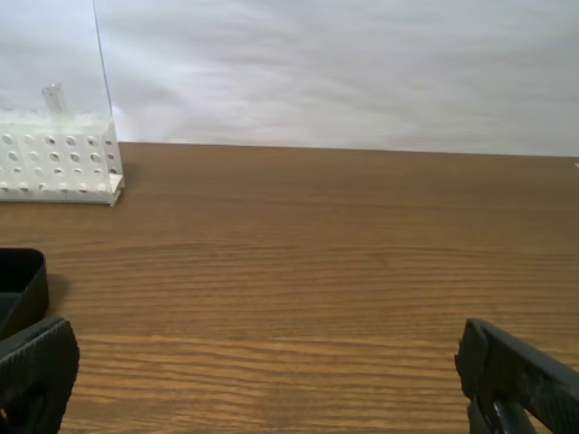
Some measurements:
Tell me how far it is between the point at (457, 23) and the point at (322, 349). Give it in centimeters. 47.8
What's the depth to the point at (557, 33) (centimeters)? 55.8
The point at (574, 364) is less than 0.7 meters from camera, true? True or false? True
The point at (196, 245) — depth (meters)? 0.400
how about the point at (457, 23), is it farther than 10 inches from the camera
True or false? True
